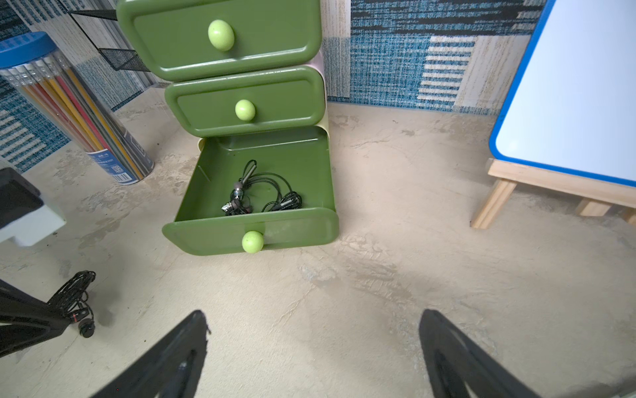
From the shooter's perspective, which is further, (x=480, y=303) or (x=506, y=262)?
(x=506, y=262)

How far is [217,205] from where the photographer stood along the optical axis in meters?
0.345

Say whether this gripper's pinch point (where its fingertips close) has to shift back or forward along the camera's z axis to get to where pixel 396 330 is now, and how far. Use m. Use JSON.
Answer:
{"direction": "forward", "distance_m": 0.127}

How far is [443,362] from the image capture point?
8.1 centimetres

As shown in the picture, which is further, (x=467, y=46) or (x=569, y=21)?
(x=467, y=46)

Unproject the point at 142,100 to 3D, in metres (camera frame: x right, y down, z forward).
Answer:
(-0.481, -0.252, 0.625)

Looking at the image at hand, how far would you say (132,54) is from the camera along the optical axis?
0.542m

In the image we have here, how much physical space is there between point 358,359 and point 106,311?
0.298 m

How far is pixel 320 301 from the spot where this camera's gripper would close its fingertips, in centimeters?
16.3

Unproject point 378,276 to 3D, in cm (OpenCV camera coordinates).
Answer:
(7.4, 8.5, 25.6)

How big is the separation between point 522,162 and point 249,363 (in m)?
0.325

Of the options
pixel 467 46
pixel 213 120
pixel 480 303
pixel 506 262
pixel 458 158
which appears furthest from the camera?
pixel 467 46

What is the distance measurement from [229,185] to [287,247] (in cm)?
15.5

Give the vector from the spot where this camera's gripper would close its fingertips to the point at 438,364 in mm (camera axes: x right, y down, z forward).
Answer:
(46, 8, -11)

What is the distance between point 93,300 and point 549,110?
528 millimetres

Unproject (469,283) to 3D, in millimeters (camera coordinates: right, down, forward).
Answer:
(167, 86, 240)

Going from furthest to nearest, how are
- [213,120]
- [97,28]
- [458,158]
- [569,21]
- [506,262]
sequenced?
1. [97,28]
2. [458,158]
3. [213,120]
4. [506,262]
5. [569,21]

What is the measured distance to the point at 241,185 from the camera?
0.339 m

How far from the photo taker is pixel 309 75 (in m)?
0.260

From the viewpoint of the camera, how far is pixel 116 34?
592 millimetres

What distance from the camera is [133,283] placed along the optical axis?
0.944 feet

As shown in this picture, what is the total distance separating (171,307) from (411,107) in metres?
0.524

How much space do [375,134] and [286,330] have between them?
32.6 centimetres

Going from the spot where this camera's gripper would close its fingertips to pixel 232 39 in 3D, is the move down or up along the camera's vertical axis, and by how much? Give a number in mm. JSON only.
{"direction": "up", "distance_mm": 200}

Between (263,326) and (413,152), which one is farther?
(413,152)

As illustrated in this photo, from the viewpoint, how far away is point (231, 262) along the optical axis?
291 mm

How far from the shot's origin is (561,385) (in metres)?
0.183
